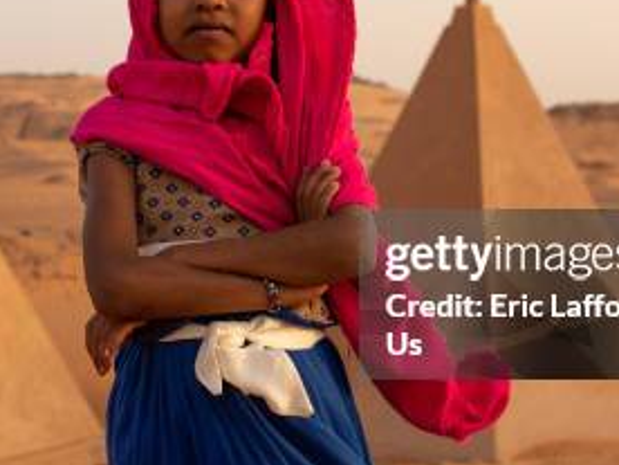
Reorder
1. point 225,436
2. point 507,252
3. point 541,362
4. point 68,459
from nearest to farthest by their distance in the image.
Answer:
point 225,436 < point 507,252 < point 541,362 < point 68,459

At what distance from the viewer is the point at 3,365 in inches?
330

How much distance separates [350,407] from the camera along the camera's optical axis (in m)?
2.06

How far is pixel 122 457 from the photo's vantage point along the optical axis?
1.97m

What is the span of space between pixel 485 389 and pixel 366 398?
24.3ft

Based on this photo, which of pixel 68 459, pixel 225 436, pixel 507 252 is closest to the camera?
pixel 225 436

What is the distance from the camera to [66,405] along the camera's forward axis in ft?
28.5

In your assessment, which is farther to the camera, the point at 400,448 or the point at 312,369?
the point at 400,448

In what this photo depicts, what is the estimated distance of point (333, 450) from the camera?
1.93 meters

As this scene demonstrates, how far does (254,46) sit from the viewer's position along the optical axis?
2026mm

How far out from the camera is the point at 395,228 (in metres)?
2.47

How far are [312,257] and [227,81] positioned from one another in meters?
0.27

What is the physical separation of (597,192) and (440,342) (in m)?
35.0

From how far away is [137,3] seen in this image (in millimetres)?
2020

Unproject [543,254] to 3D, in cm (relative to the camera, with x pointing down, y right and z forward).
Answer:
(5, 50, 305)

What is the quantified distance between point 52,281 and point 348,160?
50.1ft

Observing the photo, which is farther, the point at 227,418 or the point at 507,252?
the point at 507,252

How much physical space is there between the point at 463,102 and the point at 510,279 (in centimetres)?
619

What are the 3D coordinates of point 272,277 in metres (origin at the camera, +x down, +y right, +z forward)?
(0.06, -0.05, 1.94)

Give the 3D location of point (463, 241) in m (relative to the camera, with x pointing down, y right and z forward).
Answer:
(0.02, 0.28, 2.61)

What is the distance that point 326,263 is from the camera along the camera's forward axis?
1.94 metres

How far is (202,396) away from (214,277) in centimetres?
16

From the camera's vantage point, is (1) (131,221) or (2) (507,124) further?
(2) (507,124)
